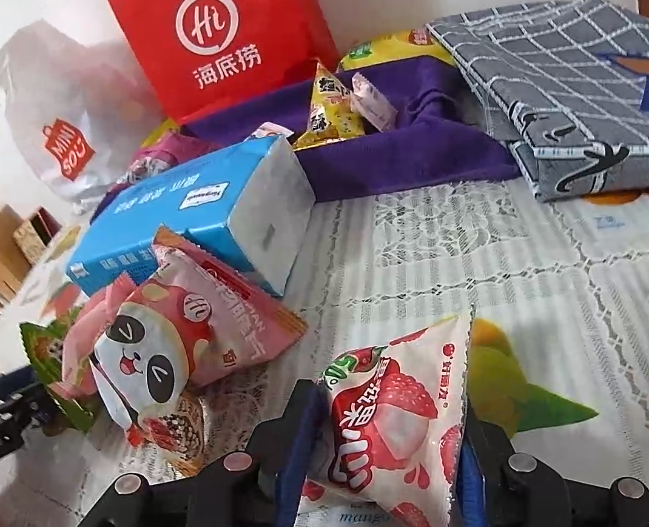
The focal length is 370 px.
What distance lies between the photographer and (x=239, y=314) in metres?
0.14

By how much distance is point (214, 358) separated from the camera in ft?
0.43

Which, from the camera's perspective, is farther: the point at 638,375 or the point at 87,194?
the point at 87,194

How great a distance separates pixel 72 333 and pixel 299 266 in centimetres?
12.4

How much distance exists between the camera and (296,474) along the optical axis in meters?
0.08

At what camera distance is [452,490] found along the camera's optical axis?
71mm

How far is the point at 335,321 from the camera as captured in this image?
166 mm

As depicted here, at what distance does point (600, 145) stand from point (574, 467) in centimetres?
14.9

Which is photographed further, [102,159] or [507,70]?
[102,159]

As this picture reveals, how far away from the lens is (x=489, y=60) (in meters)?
0.22

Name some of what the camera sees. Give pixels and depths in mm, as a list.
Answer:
- white lychee packet (402,430): 87 mm
- pink panda packet (159,351): 116 mm
- folded grey checked cloth (614,96): 194 mm

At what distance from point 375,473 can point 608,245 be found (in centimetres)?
14.3

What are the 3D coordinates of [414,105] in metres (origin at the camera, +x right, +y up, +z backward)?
(0.057, 0.108, -0.231)

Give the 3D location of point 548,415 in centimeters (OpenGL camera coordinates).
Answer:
(7.2, -4.9, -9.8)

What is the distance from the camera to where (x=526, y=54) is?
0.28 m

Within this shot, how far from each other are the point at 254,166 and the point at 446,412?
0.15 m

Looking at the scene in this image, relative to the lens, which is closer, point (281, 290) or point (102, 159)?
point (281, 290)

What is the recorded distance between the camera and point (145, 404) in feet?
0.37
